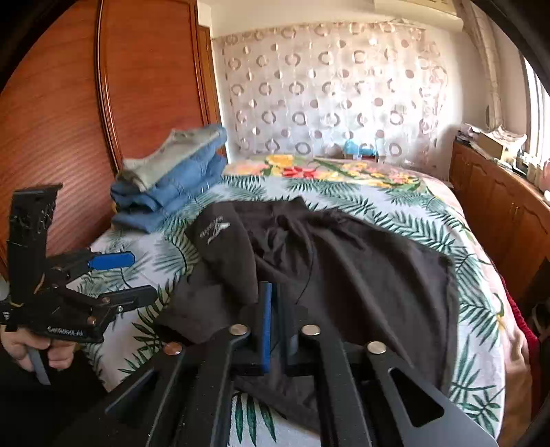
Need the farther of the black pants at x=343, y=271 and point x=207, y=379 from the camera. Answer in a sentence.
Between point x=207, y=379 and the black pants at x=343, y=271, the one that lies farther from the camera is the black pants at x=343, y=271.

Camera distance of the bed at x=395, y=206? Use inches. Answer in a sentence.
The camera sees the bed at x=395, y=206 at a depth of 13.2in.

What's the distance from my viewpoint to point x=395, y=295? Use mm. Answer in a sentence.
Along the camera's viewing axis, point x=395, y=295 is 185mm out.

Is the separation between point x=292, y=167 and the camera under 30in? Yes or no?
No

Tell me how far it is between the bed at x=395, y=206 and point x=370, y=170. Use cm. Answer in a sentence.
The 3D distance between the bed at x=395, y=206 and point x=370, y=170 comes to 99.2cm.

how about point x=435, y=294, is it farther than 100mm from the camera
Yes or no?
Yes

